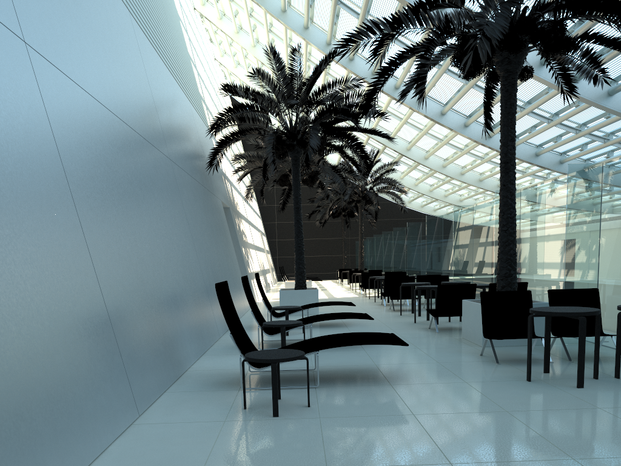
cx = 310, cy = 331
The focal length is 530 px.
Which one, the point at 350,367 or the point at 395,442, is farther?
the point at 350,367

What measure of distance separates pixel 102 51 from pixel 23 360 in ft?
16.9

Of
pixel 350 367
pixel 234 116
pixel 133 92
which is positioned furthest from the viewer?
pixel 234 116

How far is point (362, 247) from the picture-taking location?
27.0 metres

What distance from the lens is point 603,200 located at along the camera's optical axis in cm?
768

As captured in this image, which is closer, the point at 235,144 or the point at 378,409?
the point at 378,409

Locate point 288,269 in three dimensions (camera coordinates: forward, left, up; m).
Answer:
(38.43, 1.56, 4.48)

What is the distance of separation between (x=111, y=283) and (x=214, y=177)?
36.5 feet

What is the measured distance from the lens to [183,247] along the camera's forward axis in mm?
8537

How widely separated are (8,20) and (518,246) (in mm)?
9229

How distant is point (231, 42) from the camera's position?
2736 centimetres

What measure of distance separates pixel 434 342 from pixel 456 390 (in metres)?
3.20

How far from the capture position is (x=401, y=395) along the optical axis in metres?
5.29

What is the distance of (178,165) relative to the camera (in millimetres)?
9981

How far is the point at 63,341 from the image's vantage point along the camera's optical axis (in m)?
3.71

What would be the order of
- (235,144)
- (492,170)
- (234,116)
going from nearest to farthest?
(234,116) < (492,170) < (235,144)

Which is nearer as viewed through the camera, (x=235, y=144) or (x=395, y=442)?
(x=395, y=442)

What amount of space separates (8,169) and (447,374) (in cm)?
474

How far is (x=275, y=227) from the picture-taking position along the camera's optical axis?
38032 millimetres

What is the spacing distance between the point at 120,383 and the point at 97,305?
0.69 meters

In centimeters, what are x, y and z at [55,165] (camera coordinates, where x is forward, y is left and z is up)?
(434, 209, 136)

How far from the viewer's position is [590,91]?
1337cm

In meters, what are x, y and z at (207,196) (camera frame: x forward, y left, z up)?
(12.90, 2.51, 3.30)
